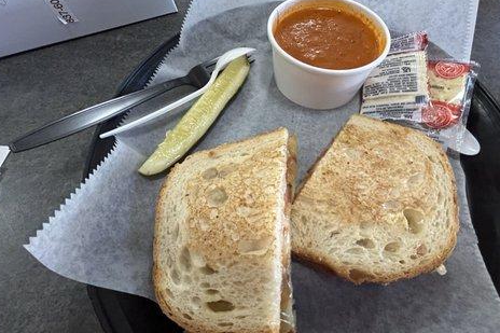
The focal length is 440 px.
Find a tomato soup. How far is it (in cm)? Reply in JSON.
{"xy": [328, 38], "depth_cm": 33.3}
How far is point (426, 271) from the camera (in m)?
0.27
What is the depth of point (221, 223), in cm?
25.7
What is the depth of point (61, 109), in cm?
35.3
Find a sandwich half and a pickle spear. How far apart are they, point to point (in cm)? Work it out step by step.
Sandwich half: at (377, 204), depth ≈ 27.3 cm
Pickle spear: at (197, 118), depth ≈ 31.4 cm
Gap across the image ≈ 13.1 cm
Depth gap = 31.4 − 27.3 = 4.1 cm
Total distance = √(gap across the image² + depth gap²) = √(13.1² + 4.1²) = 13.7 cm
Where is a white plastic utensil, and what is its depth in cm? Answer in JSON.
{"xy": [186, 98], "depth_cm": 32.5}
